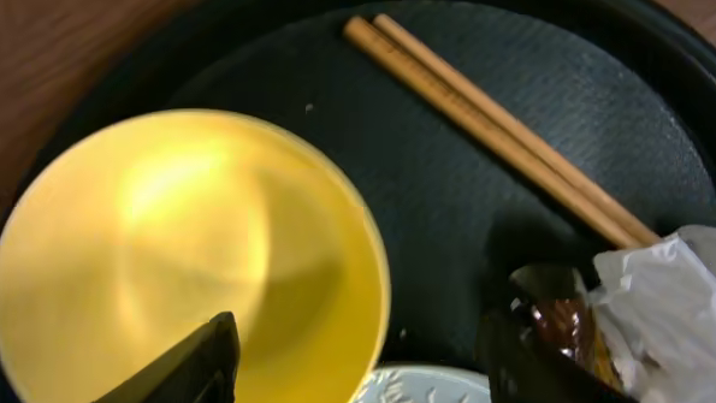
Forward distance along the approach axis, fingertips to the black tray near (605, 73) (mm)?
112 mm
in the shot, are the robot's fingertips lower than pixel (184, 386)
no
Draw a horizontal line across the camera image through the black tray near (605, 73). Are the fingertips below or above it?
below
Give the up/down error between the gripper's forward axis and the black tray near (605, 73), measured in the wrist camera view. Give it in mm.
up: 44 mm
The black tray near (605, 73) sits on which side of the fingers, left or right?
right
